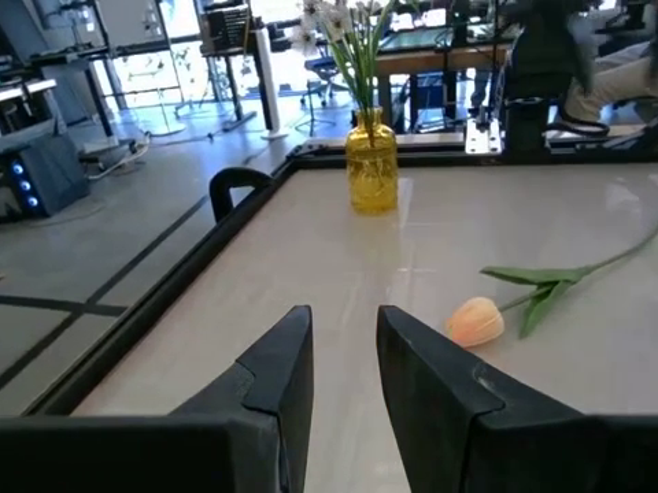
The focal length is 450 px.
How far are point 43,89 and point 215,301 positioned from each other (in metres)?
3.455

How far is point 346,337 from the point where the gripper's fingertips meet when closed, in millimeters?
279

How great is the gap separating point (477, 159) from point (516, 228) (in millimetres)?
206

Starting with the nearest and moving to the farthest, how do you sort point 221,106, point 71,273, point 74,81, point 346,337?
point 346,337
point 71,273
point 74,81
point 221,106

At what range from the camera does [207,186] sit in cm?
315.7

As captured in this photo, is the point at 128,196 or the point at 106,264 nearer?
the point at 106,264

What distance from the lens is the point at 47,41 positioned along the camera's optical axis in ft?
11.125

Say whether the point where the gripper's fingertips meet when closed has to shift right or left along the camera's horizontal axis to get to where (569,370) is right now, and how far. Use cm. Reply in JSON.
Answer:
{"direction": "right", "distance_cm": 16.9}

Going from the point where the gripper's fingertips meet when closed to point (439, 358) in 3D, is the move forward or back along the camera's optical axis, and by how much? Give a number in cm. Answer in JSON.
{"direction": "back", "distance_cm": 3.2}

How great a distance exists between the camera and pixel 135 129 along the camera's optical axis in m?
4.451

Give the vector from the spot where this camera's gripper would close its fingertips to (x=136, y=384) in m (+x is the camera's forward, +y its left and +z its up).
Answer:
(0.245, 0.163, -0.094)

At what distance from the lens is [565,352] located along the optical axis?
34.2 cm

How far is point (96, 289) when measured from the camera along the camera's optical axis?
208.3cm

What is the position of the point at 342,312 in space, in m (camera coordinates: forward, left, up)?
(0.414, -0.011, -0.062)

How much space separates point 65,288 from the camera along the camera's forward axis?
213.3 centimetres

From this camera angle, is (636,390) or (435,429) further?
(636,390)

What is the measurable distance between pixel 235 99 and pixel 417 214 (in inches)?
169.75

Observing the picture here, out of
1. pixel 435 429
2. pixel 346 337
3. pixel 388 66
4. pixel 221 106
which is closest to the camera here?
pixel 435 429

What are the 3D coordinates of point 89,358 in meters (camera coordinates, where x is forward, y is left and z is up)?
(0.368, 0.206, -0.096)

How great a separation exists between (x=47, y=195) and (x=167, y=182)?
0.822 meters

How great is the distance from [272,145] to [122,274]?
1.965 meters

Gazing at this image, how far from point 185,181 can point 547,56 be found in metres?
3.048

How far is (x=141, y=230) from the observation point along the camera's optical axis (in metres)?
2.619

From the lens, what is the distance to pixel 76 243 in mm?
2572

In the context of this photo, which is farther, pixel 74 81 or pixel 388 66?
pixel 74 81

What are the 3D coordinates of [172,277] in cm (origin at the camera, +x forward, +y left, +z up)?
(46.8, 16.9, -3.3)

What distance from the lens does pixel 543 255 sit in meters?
0.462
